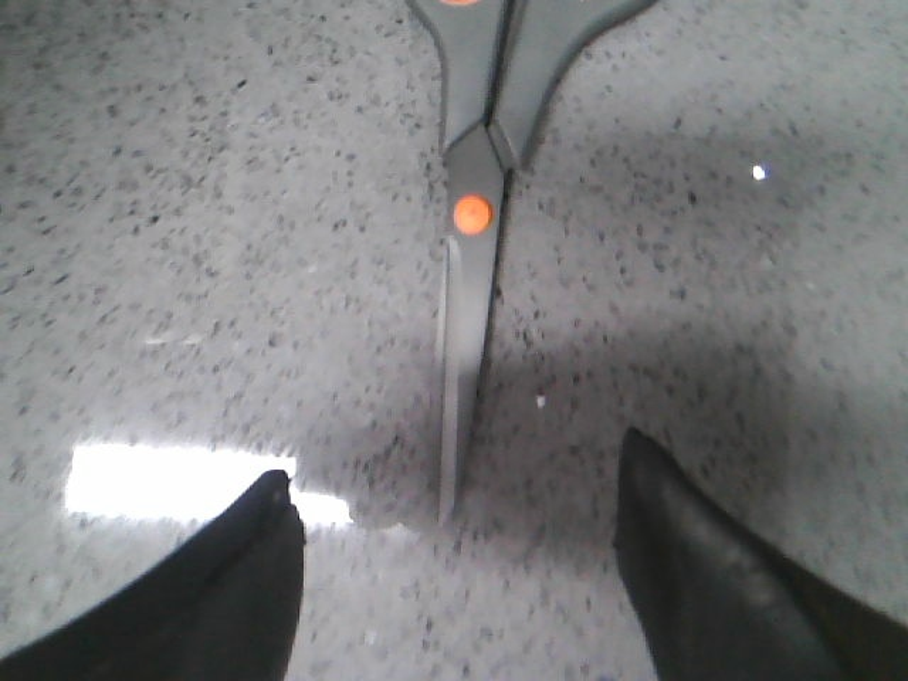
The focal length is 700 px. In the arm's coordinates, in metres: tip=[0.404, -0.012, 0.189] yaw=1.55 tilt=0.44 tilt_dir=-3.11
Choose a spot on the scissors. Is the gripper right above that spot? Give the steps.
Scissors: at (505, 50)
Going straight down, the gripper lands at: (472, 462)
Error right in the image ~ 0.012 m
Error up in the image ~ 0.112 m
Image right, in the arm's axes = (cos(yaw), sin(yaw)) = (cos(1.55), sin(1.55)) = (0.021, 1.000)
Image up, in the arm's axes = (-sin(yaw), cos(yaw)) = (-1.000, 0.021)
Move = error right * image right + error up * image up = 0.012 * (0.021, 1.000) + 0.112 * (-1.000, 0.021) = (-0.112, 0.014) m
Target = tip + move = (0.404, -0.012) + (-0.112, 0.014) = (0.292, 0.002) m
Distance to move = sqrt((-0.112)**2 + 0.014**2) = 0.113 m
Lined up (within 0.02 m)? 0.113 >= 0.02, so no
